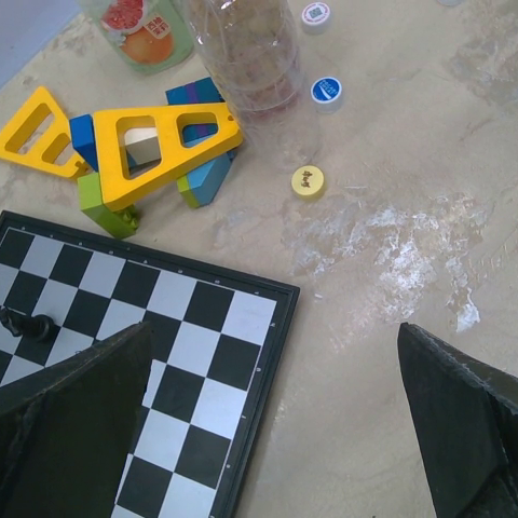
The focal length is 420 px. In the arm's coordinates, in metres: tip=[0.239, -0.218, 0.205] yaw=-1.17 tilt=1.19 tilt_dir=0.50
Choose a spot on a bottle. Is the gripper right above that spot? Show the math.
Bottle: at (245, 38)
Spot straight below the gripper: (341, 373)
Gap right in the image ~ -0.027 m
Gap up in the image ~ 0.171 m
Image right, in the arm's axes = (cos(yaw), sin(yaw)) = (cos(-1.17), sin(-1.17)) = (0.390, -0.921)
Image up, in the arm's axes = (-sin(yaw), cos(yaw)) = (0.921, 0.390)
Move = gap right * image right + gap up * image up = -0.027 * (0.390, -0.921) + 0.171 * (0.921, 0.390) = (0.147, 0.092) m
Goal = tip + move = (0.239, -0.218) + (0.147, 0.092) = (0.386, -0.126) m
Length of the move = sqrt(0.147**2 + 0.092**2) = 0.173 m
Lined up (within 0.02 m)? 0.173 >= 0.02, so no
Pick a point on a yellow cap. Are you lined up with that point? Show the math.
Yellow cap: at (308, 182)
Spot straight below the gripper: (341, 373)
Gap right in the image ~ -0.021 m
Gap up in the image ~ 0.159 m
Image right, in the arm's axes = (cos(yaw), sin(yaw)) = (cos(-1.17), sin(-1.17)) = (0.390, -0.921)
Image up, in the arm's axes = (-sin(yaw), cos(yaw)) = (0.921, 0.390)
Move = gap right * image right + gap up * image up = -0.021 * (0.390, -0.921) + 0.159 * (0.921, 0.390) = (0.138, 0.081) m
Goal = tip + move = (0.239, -0.218) + (0.138, 0.081) = (0.377, -0.137) m
Length of the move = sqrt(0.138**2 + 0.081**2) = 0.160 m
Lined up (within 0.02 m)? 0.160 >= 0.02, so no
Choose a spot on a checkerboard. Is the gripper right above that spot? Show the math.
Checkerboard: at (219, 321)
Spot straight below the gripper: (341, 373)
Gap right in the image ~ -0.093 m
Gap up in the image ~ 0.040 m
Image right, in the arm's axes = (cos(yaw), sin(yaw)) = (cos(-1.17), sin(-1.17)) = (0.390, -0.921)
Image up, in the arm's axes = (-sin(yaw), cos(yaw)) = (0.921, 0.390)
Move = gap right * image right + gap up * image up = -0.093 * (0.390, -0.921) + 0.040 * (0.921, 0.390) = (0.001, 0.101) m
Goal = tip + move = (0.239, -0.218) + (0.001, 0.101) = (0.240, -0.117) m
Length of the move = sqrt(0.001**2 + 0.101**2) = 0.101 m
Lined up (within 0.02 m)? 0.101 >= 0.02, so no
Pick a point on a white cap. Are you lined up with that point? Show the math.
White cap: at (315, 16)
Spot straight below the gripper: (341, 373)
Gap right in the image ~ -0.010 m
Gap up in the image ~ 0.342 m
Image right, in the arm's axes = (cos(yaw), sin(yaw)) = (cos(-1.17), sin(-1.17)) = (0.390, -0.921)
Image up, in the arm's axes = (-sin(yaw), cos(yaw)) = (0.921, 0.390)
Move = gap right * image right + gap up * image up = -0.010 * (0.390, -0.921) + 0.342 * (0.921, 0.390) = (0.311, 0.143) m
Goal = tip + move = (0.239, -0.218) + (0.311, 0.143) = (0.550, -0.075) m
Length of the move = sqrt(0.311**2 + 0.143**2) = 0.342 m
Lined up (within 0.02 m)? 0.342 >= 0.02, so no
